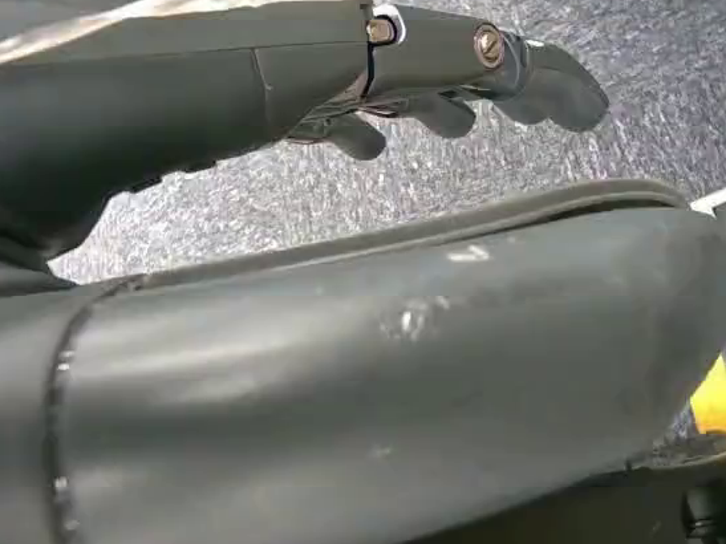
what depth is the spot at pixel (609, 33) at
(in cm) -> ~72.3 centimeters.
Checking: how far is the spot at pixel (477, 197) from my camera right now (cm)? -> ~77.8 centimeters.
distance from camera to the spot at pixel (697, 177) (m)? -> ~0.611 meters.
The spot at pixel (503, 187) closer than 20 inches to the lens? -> No.
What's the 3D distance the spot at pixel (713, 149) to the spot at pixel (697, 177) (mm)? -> ~39 millimeters.
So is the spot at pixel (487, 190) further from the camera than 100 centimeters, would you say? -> No.
